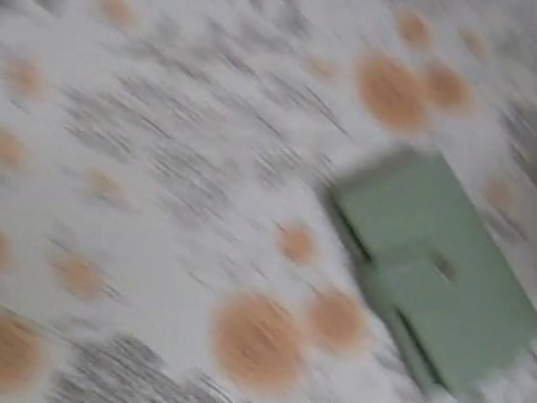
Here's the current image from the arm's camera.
open gripper how much for the grey-green bifold card holder? Tell me briefly.
Answer:
Roughly 4.4 inches.
How far back from the lens is the grey-green bifold card holder? Tell me briefly.
Answer:
14.0 inches, roughly.
